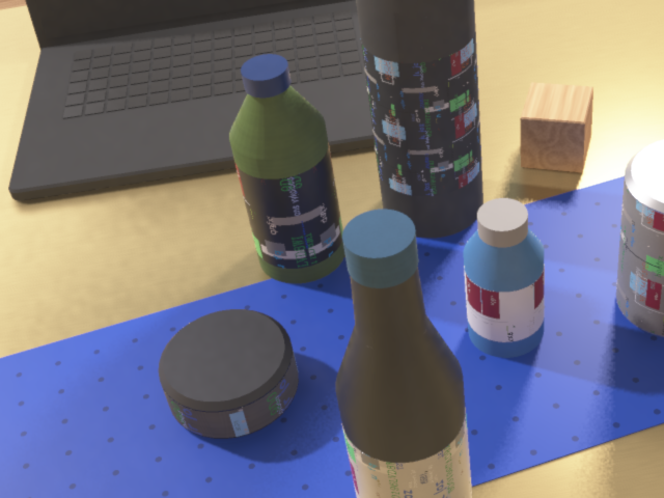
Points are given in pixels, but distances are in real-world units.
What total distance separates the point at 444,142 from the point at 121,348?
261 millimetres

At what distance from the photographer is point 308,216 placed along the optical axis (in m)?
0.713

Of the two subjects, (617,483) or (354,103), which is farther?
(354,103)

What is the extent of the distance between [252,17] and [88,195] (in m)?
0.266

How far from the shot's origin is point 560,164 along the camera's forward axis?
0.802 m

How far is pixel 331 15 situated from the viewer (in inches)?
39.42

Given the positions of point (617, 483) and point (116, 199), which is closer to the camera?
point (617, 483)

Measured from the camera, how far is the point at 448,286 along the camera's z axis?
73.0 cm

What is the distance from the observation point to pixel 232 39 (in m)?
0.991

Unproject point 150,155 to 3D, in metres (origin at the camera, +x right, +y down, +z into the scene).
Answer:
(-0.148, -0.077, 0.872)

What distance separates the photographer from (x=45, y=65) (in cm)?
99.9

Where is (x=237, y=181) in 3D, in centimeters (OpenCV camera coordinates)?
(-7.6, -5.5, 85.1)

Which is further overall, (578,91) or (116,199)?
(116,199)

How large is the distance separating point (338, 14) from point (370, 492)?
0.592 metres

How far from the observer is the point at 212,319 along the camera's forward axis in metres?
0.687

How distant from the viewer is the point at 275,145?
0.675m

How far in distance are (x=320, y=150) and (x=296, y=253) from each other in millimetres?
80
